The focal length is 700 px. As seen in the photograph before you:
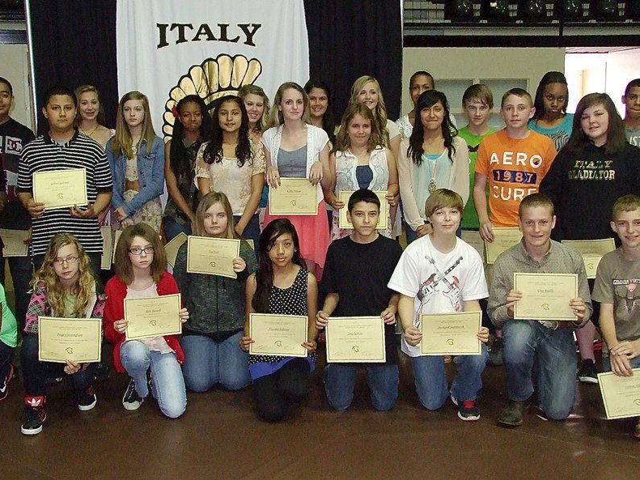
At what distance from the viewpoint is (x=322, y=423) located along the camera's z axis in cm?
338

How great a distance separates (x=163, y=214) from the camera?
14.6 feet

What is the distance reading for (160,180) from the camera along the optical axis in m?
4.33

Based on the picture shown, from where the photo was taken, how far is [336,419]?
135 inches

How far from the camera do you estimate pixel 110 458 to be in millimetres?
3002

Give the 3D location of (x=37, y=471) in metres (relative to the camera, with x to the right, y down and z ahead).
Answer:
(-1.18, 0.96, 2.89)

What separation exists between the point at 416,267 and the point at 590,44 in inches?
292

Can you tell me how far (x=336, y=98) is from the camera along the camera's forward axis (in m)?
5.57

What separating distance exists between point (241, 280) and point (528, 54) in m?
7.28

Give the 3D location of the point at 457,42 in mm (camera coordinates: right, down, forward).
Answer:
(1893, -2721, 9699)

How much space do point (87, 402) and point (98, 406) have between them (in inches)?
2.5

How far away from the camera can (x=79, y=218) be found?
4.06m

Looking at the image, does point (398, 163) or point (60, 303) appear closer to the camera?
point (60, 303)

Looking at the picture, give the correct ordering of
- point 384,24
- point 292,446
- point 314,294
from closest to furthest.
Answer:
1. point 292,446
2. point 314,294
3. point 384,24

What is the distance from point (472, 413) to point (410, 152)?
156 cm

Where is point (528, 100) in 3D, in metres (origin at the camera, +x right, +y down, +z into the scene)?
(1.16, -0.77, 3.92)

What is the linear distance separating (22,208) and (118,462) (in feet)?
7.20

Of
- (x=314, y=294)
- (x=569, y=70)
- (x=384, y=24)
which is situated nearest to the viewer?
(x=314, y=294)

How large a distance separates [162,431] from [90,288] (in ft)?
2.71

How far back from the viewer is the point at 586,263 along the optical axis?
370 centimetres

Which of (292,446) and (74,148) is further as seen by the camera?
(74,148)

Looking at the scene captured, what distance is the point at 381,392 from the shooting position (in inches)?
139
